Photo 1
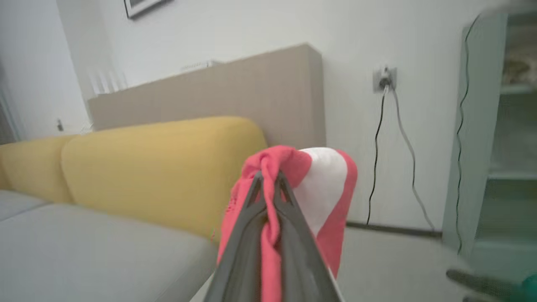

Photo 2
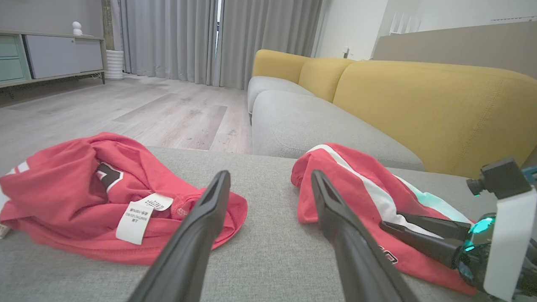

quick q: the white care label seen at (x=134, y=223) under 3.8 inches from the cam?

no

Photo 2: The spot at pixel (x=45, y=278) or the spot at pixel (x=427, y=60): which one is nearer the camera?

the spot at pixel (x=45, y=278)

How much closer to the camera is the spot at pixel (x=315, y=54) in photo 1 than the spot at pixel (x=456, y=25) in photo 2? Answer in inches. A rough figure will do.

18 inches

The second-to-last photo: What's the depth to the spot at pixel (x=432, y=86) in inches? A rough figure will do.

33 inches

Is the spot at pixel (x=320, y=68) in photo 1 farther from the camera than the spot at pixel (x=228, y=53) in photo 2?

no

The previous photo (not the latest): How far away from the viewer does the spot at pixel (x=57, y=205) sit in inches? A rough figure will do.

42 inches

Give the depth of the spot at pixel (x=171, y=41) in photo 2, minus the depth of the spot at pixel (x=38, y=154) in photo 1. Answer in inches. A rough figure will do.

79 inches

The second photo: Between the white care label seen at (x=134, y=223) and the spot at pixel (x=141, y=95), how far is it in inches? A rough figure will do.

95 inches

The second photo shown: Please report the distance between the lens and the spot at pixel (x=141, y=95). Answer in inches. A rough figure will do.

86 inches

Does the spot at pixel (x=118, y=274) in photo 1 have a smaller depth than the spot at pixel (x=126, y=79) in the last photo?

yes

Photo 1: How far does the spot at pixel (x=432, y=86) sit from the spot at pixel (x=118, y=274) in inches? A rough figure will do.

49 inches

